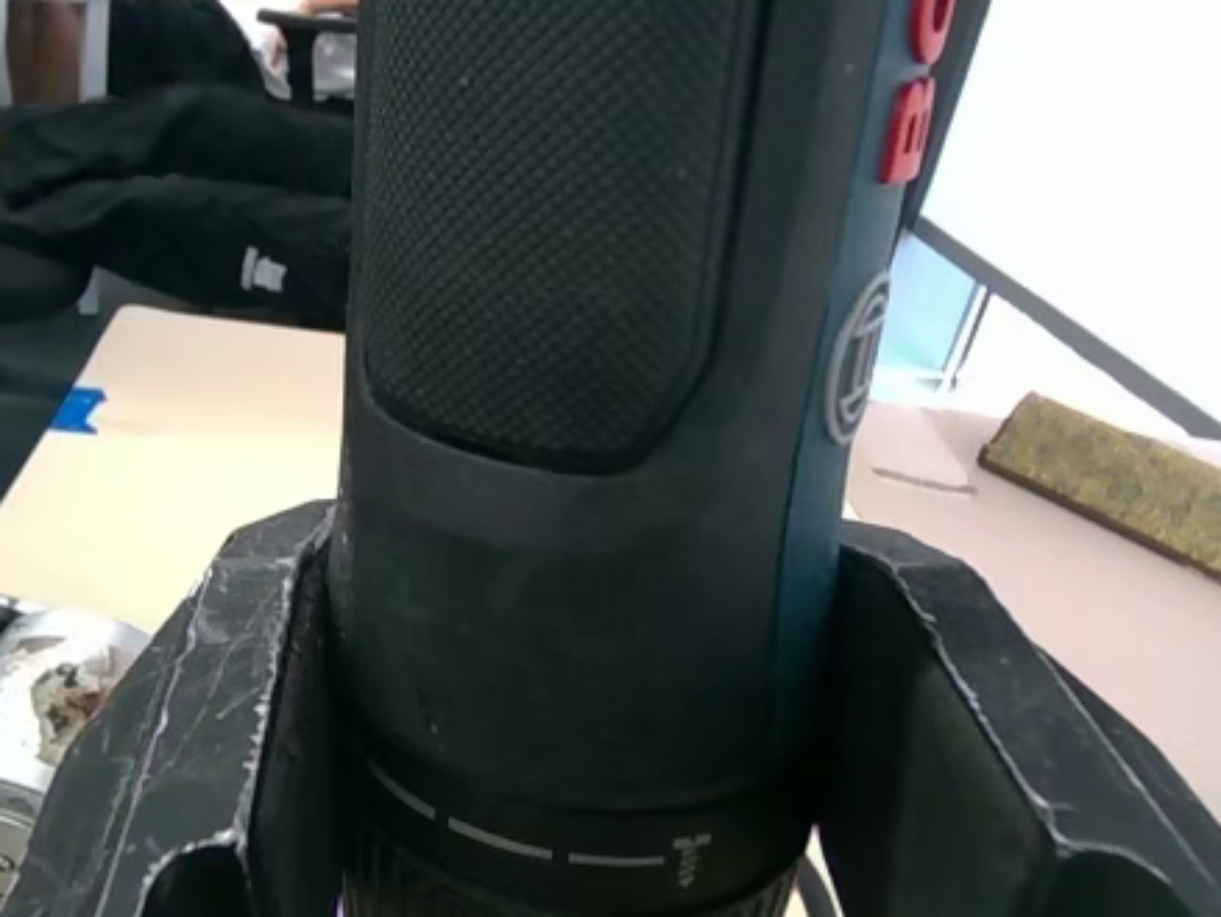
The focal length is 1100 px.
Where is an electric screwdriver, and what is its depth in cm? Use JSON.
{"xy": [639, 154], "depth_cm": 5.8}
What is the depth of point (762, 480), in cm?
6.4
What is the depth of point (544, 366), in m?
0.062
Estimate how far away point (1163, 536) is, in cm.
58.9
